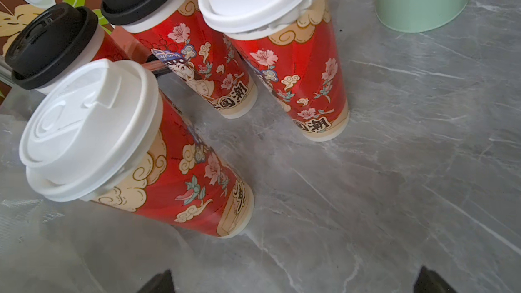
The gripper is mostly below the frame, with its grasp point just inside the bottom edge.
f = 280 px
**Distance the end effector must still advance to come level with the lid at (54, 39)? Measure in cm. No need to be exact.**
18 cm

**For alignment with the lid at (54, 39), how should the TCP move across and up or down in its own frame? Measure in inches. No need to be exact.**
left 8 in, up 2 in

